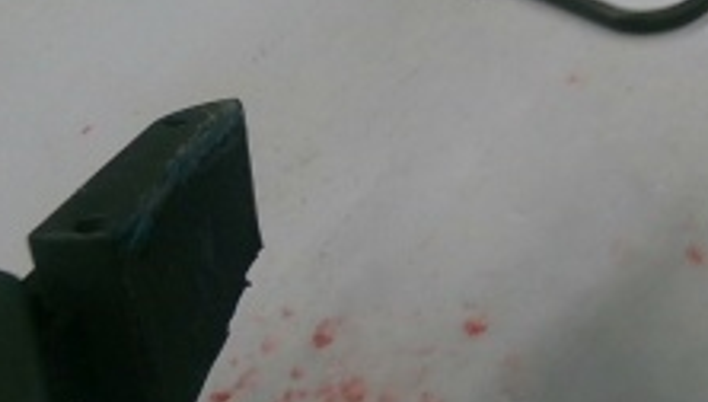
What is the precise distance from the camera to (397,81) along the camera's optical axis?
0.586 feet

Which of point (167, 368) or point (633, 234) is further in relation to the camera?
point (633, 234)

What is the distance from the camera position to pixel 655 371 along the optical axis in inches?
4.68

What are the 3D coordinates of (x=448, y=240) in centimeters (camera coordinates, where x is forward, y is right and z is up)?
(14.9, 2.1, -0.9)

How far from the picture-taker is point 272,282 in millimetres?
159

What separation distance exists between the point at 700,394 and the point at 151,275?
0.093 metres

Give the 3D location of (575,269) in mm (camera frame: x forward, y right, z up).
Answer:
(135, 45, -14)

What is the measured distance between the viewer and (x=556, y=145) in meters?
0.151

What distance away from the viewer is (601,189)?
0.464 ft

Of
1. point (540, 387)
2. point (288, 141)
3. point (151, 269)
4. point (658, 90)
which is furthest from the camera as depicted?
point (288, 141)

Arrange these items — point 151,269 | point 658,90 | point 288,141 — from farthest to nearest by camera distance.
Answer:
point 288,141
point 658,90
point 151,269

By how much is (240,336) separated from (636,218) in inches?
3.46

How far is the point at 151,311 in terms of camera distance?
81 mm

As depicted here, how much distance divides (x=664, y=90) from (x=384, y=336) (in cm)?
8.3

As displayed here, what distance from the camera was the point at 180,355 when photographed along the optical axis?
0.287 ft

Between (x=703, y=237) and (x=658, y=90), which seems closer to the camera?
(x=703, y=237)

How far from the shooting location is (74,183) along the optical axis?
7.88 inches

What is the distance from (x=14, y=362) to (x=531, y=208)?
0.105 m

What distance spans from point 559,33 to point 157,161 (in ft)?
0.373

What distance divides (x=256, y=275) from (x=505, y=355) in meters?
0.061

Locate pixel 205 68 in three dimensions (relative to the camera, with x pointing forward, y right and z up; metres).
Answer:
(0.207, -0.042, 0.039)

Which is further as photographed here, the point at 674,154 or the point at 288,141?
the point at 288,141

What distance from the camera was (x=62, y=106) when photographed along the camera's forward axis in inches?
8.71
